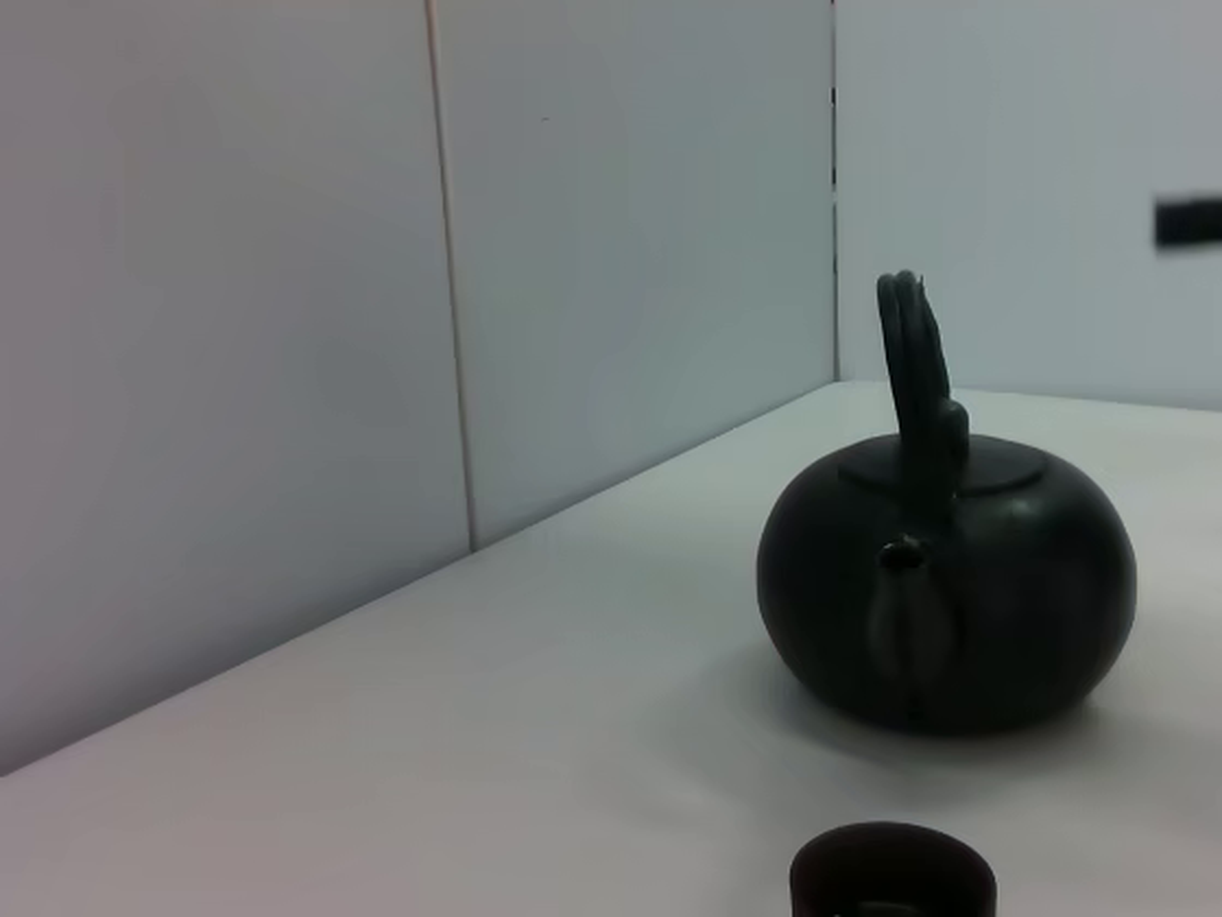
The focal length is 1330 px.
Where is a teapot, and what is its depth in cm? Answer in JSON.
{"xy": [945, 601], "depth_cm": 43.2}
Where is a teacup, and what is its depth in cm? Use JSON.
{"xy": [891, 878], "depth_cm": 35.6}
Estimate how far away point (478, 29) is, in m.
0.634
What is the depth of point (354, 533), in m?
0.602
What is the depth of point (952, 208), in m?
0.927
